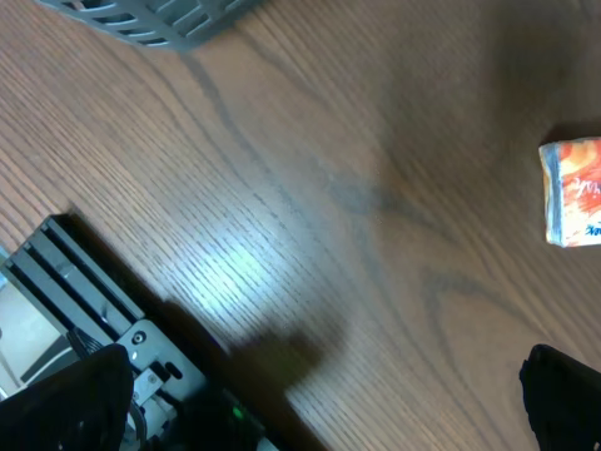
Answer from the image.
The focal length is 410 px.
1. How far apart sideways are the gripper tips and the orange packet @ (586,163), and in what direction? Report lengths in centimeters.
right: 17.5 centimeters
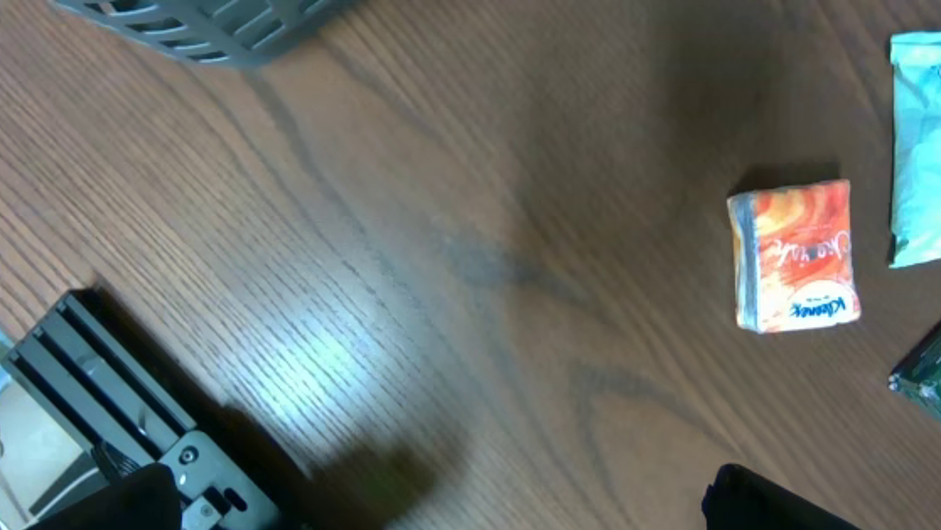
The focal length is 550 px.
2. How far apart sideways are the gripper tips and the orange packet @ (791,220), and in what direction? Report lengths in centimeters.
right: 17.5 centimeters
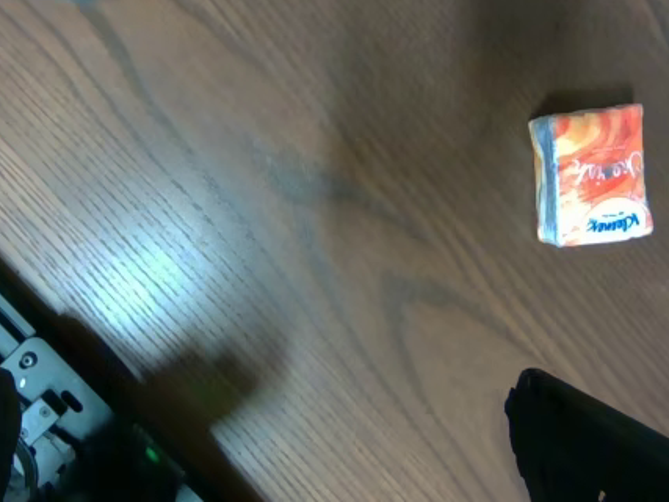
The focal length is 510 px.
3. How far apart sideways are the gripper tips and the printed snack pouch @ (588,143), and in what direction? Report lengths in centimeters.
right: 17.5 centimeters
